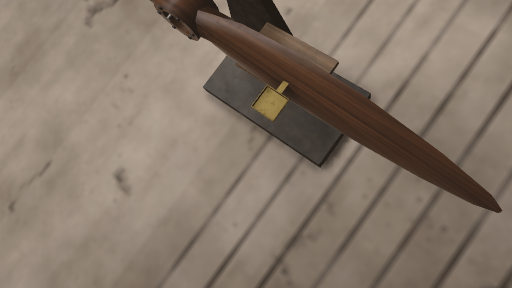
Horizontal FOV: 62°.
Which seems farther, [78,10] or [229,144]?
[78,10]

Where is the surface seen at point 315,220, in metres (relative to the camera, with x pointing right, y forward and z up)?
(0.293, 2.078, -0.376)

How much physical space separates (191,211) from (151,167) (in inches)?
14.17

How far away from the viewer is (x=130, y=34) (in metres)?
2.683

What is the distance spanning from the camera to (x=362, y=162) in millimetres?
2099

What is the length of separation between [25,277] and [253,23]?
1.924 meters

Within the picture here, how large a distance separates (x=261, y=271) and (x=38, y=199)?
1423 mm

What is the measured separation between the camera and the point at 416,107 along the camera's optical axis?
2107mm

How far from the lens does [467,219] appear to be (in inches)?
75.26

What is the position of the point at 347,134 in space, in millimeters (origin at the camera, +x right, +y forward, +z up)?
(266, 1229, 28)

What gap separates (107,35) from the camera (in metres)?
2.728

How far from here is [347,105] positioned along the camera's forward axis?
3.707ft

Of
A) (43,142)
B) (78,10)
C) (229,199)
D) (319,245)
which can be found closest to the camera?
(319,245)

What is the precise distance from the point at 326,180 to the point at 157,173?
3.077 feet

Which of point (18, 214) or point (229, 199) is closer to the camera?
point (229, 199)

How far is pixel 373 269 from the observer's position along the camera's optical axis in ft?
6.405

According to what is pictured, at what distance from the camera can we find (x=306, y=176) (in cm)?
215.0

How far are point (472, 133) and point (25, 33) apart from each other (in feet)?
9.382

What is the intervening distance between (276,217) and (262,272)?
0.276 m

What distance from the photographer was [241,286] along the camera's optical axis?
2080mm

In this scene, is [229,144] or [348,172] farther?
[229,144]

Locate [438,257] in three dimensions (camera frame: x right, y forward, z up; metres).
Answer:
(0.820, 1.899, -0.510)

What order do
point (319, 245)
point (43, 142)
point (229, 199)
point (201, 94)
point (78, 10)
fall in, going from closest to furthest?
point (319, 245) → point (229, 199) → point (201, 94) → point (43, 142) → point (78, 10)
